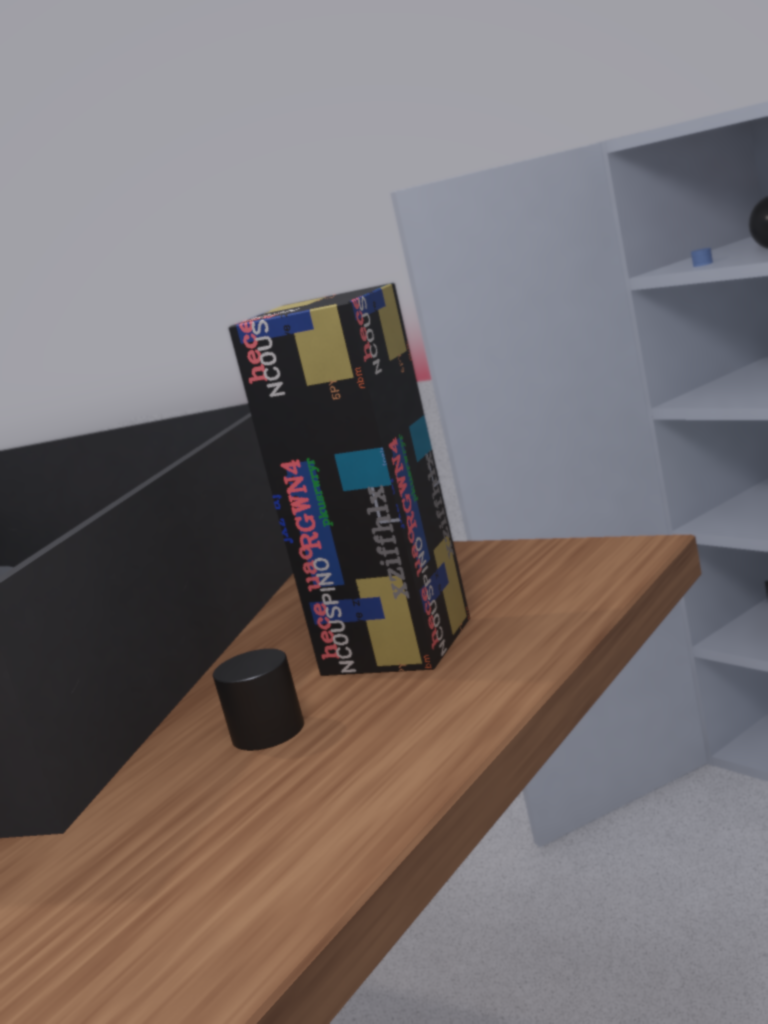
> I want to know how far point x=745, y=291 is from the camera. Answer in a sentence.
The camera is 1664 millimetres from point x=745, y=291.
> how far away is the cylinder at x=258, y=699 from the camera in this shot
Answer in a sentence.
I'd estimate 562 millimetres.
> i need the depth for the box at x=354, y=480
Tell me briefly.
594 millimetres or so.
